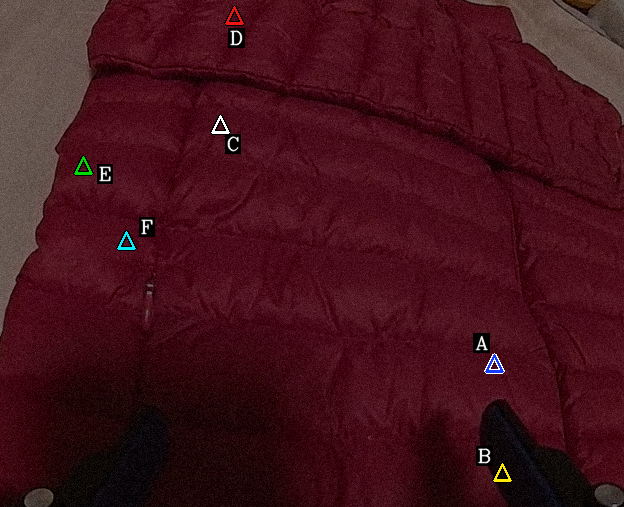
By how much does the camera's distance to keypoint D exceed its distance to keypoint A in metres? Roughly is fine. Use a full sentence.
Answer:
The front-to-back separation from keypoint A back to keypoint D is 0.06 m.
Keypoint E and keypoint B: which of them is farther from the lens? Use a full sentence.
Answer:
Between keypoint E and keypoint B, the one lying at greater depth is keypoint E.
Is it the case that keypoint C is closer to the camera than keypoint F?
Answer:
No.
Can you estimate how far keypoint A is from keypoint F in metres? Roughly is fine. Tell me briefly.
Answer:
Keypoint F and keypoint A are 0.14 m apart.
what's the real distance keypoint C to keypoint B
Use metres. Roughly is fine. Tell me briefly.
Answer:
Straight-line distance, keypoint C to keypoint B: 0.16 m.
